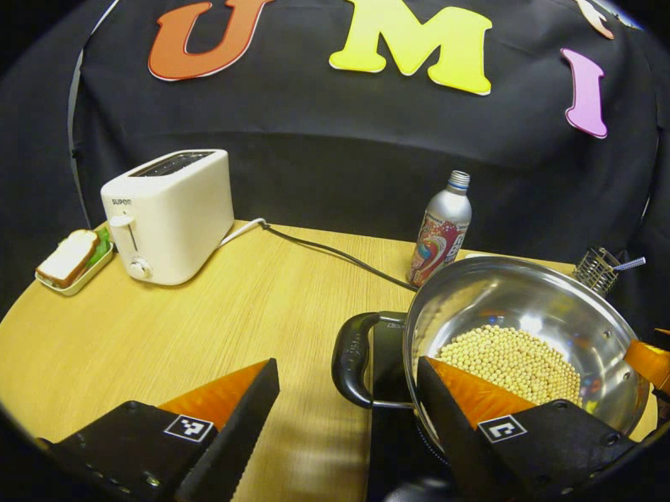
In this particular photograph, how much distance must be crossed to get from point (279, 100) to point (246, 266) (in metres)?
0.381

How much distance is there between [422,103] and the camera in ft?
1.500

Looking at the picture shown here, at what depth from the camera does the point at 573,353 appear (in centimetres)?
18.0

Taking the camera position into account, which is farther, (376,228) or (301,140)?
(376,228)

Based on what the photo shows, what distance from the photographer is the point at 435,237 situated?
31.5 centimetres

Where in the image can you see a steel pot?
(534, 298)

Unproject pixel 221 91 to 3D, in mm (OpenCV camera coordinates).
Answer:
(-248, -381, 442)

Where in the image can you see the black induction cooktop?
(394, 449)

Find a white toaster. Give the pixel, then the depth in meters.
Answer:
(170, 213), 0.278 meters

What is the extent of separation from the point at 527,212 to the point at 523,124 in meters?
0.240

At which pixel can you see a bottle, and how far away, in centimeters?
(441, 234), 30.9 centimeters

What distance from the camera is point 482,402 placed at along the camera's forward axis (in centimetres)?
8.6

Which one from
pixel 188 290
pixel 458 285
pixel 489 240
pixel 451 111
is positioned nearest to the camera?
pixel 458 285

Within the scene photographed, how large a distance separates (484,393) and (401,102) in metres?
0.559

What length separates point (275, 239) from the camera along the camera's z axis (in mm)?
445

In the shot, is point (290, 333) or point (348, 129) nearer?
point (290, 333)

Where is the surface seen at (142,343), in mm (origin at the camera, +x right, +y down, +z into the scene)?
(-221, 117, 234)

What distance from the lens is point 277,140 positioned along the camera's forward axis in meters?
0.508

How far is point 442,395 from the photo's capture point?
0.098 metres

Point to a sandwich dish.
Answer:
(73, 260)

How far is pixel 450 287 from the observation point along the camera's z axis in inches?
8.31

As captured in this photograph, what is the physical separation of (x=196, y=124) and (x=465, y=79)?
586 mm
